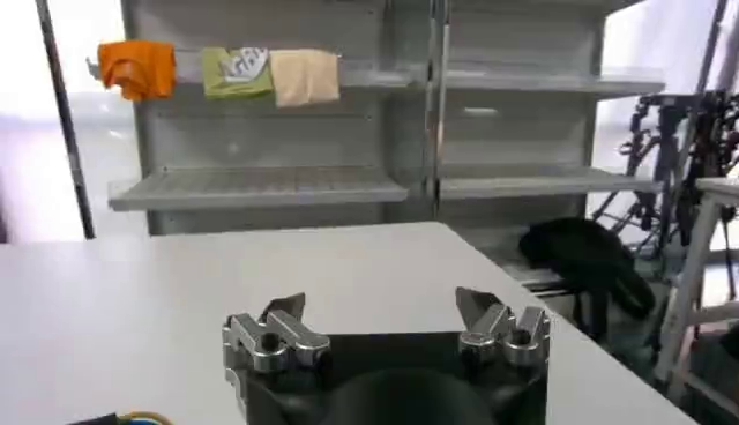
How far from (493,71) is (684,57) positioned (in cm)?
115.4

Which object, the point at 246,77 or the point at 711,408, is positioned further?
the point at 711,408

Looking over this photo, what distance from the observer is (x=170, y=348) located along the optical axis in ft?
1.157

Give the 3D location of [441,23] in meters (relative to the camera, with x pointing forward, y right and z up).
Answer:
(1.036, 0.184, 0.533)

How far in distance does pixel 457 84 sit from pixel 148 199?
98.6 cm

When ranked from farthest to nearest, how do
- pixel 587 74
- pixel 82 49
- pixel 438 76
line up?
pixel 587 74, pixel 82 49, pixel 438 76

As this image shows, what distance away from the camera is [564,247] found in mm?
1390

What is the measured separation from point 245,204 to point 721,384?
1655 mm

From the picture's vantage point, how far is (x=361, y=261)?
0.559 m

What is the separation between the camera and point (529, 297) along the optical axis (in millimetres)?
460

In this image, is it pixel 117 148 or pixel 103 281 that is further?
pixel 117 148

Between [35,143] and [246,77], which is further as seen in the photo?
[35,143]

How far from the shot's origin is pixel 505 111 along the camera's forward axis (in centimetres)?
164.5

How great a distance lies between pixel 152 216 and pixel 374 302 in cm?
132.5

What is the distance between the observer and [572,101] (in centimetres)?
169.4

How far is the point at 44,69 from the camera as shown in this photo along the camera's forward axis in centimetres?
148.0

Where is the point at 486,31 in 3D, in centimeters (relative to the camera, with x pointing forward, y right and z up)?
(155.9, 46.2, 76.9)

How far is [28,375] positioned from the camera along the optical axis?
316 mm

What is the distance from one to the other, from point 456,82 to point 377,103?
1.411 feet

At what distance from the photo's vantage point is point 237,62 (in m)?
1.070

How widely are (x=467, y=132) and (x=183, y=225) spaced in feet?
4.019

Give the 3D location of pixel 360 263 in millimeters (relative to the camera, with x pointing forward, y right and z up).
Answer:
(549, -19, -63)

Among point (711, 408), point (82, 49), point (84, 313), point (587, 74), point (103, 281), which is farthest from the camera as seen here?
point (587, 74)
